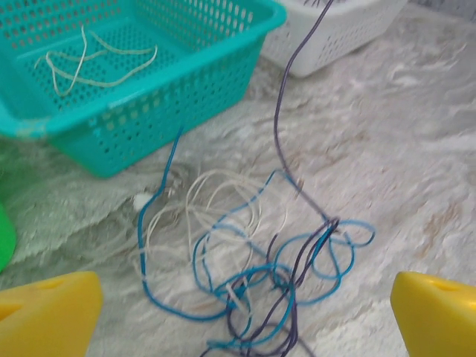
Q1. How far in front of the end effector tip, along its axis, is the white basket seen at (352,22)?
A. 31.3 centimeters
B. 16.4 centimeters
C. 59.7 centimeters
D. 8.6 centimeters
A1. A

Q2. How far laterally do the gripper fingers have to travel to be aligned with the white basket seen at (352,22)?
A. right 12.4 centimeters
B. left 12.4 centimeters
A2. A

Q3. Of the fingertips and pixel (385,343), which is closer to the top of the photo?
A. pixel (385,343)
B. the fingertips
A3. B

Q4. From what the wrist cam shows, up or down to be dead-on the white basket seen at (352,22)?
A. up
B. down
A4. A

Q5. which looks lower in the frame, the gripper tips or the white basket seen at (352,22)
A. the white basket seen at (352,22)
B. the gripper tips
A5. B

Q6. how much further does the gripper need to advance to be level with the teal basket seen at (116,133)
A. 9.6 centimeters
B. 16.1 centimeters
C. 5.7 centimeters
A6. B

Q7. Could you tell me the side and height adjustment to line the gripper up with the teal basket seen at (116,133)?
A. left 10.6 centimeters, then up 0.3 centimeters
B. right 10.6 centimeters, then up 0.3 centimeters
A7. A

